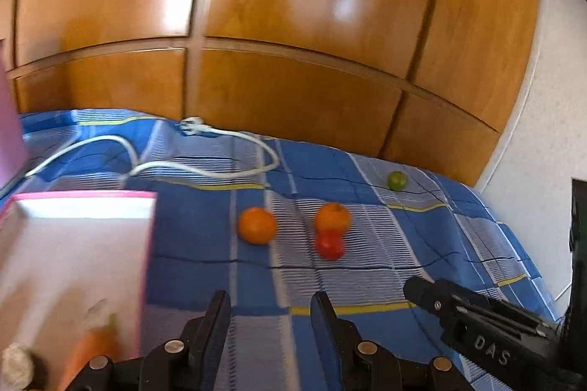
**Determine whether the wooden headboard near [389, 48] is down or up from the orange near [256, 222] in the image.**
Up.

**Given that the orange near [256, 222] won't move, must the wooden headboard near [389, 48] go left or right to reach it?**
Left.

**is a 5 centimeters opening between the fingers too small for the orange near [256, 222]? (yes/no)**
No.

**Which way, up or down in the image, would the red tomato near [328, 241] have to slide to end up at the wooden headboard near [389, 48]?**
Up.

